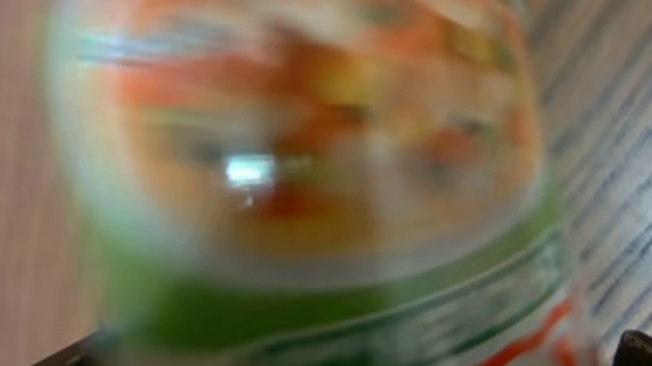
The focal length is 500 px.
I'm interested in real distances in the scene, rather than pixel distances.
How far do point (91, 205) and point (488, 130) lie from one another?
4.58 inches

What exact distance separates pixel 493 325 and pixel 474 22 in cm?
7.7

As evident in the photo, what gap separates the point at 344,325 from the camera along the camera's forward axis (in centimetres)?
12.7

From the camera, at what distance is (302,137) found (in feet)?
0.392

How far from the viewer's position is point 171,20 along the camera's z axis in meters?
0.128

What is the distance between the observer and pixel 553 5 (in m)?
0.106

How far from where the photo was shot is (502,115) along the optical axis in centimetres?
11.7

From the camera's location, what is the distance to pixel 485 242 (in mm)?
123

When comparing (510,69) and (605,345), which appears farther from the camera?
(605,345)

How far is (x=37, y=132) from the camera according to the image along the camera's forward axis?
149mm

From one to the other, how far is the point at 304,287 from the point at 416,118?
0.164 feet

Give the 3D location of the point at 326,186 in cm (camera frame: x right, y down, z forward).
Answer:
(0.0, 0.1, 12.0)

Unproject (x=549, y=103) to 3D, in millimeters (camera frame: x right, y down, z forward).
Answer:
(53, -19, 114)

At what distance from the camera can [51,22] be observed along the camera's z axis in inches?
5.34

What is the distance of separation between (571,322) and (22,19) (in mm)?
169

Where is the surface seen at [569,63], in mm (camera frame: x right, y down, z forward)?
(56, -28, 110)

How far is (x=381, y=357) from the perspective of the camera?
129 mm

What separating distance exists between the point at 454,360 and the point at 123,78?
0.115 m

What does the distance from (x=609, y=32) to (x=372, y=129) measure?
0.058 meters
